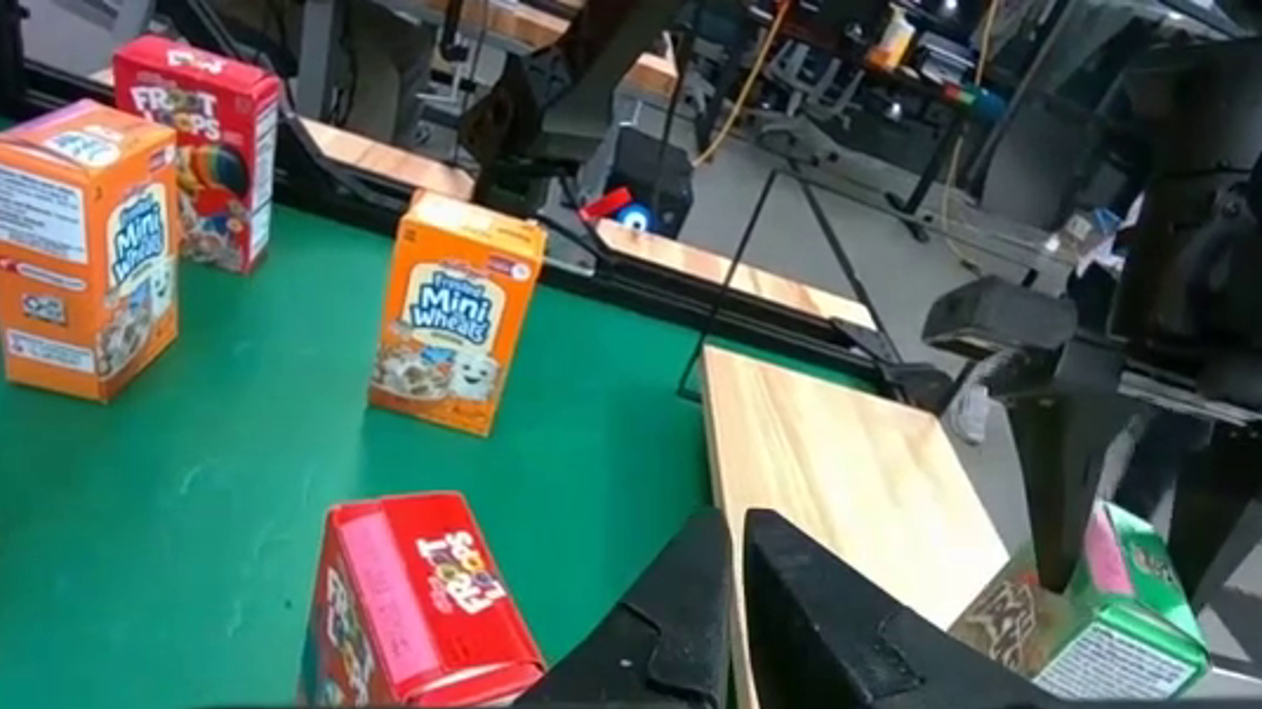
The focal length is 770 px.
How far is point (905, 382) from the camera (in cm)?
67.2
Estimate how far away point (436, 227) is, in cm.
38.3
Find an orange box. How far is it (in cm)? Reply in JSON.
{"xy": [78, 168], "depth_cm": 30.8}
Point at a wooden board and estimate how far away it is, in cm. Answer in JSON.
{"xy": [827, 455], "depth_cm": 49.7}
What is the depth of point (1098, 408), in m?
0.259
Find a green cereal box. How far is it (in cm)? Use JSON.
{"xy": [1103, 639], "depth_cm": 25.1}
